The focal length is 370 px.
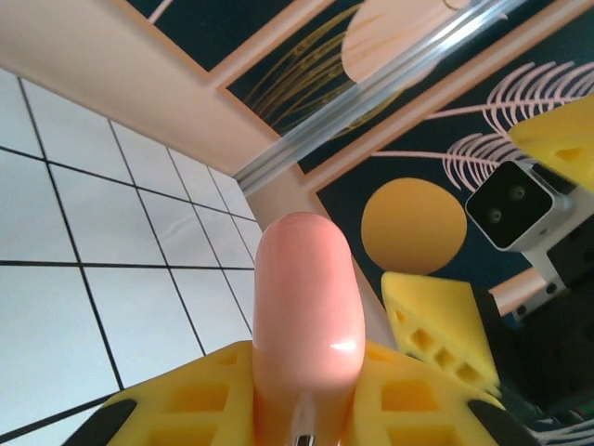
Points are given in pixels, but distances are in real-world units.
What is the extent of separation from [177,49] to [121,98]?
0.094 metres

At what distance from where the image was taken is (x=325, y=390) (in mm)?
62

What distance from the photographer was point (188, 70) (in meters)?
0.466

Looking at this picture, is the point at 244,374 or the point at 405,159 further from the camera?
the point at 405,159

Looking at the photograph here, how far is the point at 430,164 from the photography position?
2.143ft

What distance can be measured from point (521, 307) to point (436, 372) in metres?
0.160

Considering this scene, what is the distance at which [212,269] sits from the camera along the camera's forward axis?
441 mm

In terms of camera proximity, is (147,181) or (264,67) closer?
(147,181)

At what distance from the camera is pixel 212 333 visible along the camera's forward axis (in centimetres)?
37.2

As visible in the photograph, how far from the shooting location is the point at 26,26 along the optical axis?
333mm

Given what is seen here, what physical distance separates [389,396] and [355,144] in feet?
2.207

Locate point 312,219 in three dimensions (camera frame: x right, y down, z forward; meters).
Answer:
(0.004, -0.001, 0.078)

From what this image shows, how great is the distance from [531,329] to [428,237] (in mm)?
474

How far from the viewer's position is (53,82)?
1.250ft

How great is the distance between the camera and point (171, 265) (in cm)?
37.6

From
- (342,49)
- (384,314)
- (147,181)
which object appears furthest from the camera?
(384,314)

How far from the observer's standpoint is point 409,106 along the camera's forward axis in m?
0.678

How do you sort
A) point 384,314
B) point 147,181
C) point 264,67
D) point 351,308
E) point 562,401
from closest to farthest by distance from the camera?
1. point 351,308
2. point 562,401
3. point 147,181
4. point 264,67
5. point 384,314

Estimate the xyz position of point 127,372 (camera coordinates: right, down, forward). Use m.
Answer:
(-0.120, 0.106, 0.262)

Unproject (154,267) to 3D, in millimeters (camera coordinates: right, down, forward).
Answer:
(-136, 41, 353)

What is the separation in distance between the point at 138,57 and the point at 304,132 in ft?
1.189

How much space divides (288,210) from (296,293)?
675 mm
